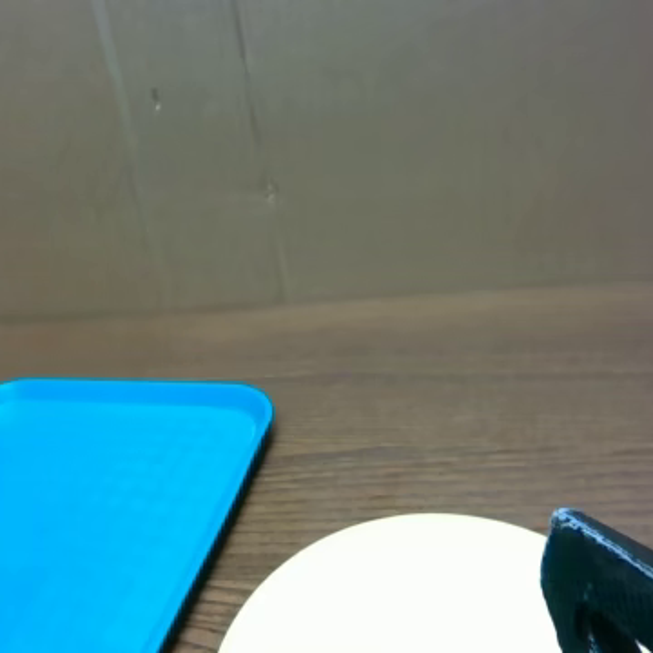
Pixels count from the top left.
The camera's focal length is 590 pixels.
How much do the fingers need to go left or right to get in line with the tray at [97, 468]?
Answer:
left by 0.120 m
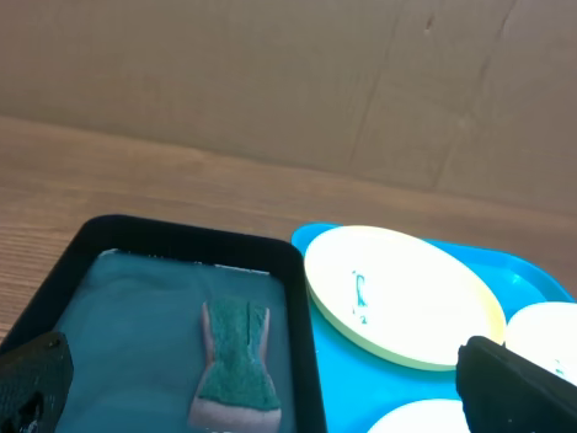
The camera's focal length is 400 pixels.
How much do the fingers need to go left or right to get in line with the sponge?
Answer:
left by 0.018 m
